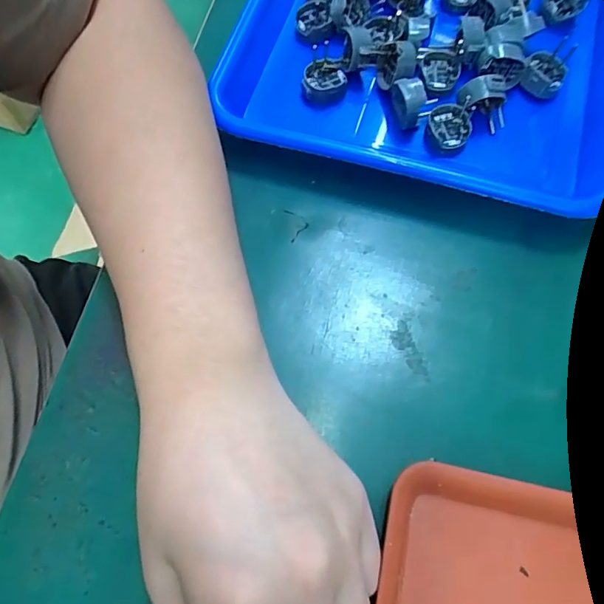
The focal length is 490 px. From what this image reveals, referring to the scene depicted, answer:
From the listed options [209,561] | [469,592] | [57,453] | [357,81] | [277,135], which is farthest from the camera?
[357,81]

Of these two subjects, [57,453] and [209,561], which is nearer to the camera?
[209,561]

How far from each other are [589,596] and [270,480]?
0.154m

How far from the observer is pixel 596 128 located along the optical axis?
1.083ft

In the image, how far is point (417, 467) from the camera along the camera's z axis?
0.225 m

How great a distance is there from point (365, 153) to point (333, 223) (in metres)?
0.044

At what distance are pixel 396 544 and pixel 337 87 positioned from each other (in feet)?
0.874

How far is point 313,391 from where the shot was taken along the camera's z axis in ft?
0.843

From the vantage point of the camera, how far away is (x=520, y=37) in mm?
323

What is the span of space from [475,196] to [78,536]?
10.64 inches

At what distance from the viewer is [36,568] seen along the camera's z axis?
0.228 m

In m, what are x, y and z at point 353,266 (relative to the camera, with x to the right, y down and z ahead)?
(0.029, -0.021, 0.283)

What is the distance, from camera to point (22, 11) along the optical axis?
22.1 centimetres

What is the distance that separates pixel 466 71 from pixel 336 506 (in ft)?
0.921

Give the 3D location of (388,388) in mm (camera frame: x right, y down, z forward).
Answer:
(45, 45, 258)

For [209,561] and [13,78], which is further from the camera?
[13,78]

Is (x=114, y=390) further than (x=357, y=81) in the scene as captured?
No

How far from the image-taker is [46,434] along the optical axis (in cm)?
25.3

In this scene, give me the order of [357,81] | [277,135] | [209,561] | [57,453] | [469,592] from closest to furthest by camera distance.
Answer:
[209,561], [469,592], [57,453], [277,135], [357,81]

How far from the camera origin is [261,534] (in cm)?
16.4

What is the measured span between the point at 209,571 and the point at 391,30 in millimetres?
335

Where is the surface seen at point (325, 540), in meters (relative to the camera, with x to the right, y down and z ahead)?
(0.008, 0.083, 0.172)

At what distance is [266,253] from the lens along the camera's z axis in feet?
0.963
